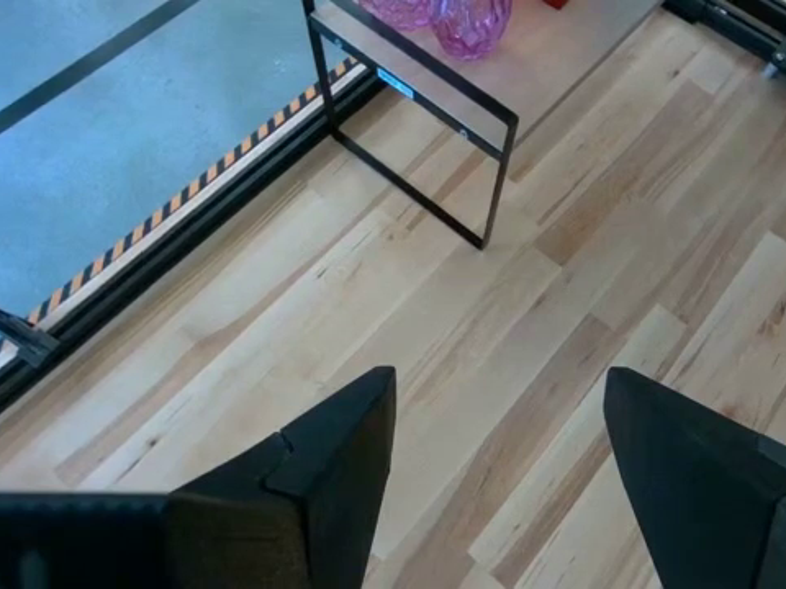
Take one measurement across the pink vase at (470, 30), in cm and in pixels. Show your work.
True span ≈ 5.1 cm
Edges: (434, 30), (503, 30)
Apparent span = 503 - 434 = 69 px
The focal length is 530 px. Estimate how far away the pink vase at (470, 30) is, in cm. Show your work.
Distance = focal length · true span / apparent span = 530 · 5.1 / 69 = 39.2 cm
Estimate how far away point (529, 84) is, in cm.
40.3
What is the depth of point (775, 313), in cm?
50.3
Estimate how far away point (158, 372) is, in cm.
45.5
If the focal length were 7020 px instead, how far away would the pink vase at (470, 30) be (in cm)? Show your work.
Distance = focal length · true span / apparent span = 7020 · 5.1 / 69 = 518.9 cm
